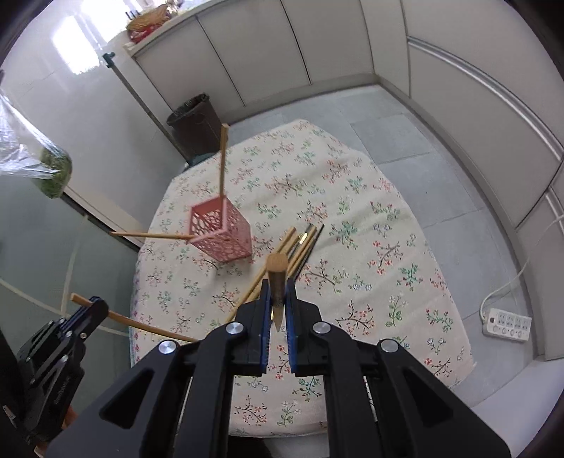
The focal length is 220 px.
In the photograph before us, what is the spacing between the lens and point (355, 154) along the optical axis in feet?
1.405

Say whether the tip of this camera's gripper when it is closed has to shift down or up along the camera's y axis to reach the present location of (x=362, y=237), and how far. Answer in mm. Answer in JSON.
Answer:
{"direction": "up", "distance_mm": 29}

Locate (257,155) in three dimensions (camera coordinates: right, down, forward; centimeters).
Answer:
(-5.1, -19.2, 51.2)

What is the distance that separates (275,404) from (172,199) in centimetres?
54.6

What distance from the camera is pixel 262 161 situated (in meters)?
0.496

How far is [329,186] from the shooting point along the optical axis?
40.5 cm

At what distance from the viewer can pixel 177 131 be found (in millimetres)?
940

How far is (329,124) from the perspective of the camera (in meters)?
0.921

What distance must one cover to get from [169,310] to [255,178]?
342mm

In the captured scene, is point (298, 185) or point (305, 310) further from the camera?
point (298, 185)

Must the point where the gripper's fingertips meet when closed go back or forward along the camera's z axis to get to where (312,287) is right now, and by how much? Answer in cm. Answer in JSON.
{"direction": "forward", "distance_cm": 19.2}

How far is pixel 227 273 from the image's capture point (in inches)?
15.20

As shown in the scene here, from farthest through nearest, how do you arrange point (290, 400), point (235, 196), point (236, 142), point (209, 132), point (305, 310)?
1. point (236, 142)
2. point (209, 132)
3. point (235, 196)
4. point (290, 400)
5. point (305, 310)

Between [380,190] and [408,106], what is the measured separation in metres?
0.892

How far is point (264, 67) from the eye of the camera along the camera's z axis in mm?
908

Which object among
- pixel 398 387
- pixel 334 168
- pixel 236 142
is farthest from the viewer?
pixel 236 142

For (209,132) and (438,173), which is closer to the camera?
(438,173)

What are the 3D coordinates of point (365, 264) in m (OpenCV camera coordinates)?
(0.133, 0.048, 0.310)

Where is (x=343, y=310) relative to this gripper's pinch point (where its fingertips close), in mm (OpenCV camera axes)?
(94, 75, 160)

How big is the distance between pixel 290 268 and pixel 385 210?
188 millimetres

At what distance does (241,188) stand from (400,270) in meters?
0.359

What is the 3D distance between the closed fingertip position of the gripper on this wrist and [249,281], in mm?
244

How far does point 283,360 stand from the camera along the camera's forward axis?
0.280 meters

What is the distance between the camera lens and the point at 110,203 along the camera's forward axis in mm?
469

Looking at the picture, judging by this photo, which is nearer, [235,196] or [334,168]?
[334,168]

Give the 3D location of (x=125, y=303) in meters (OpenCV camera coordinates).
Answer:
(-0.410, 0.190, 0.457)

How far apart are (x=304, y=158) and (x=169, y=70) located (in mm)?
1026
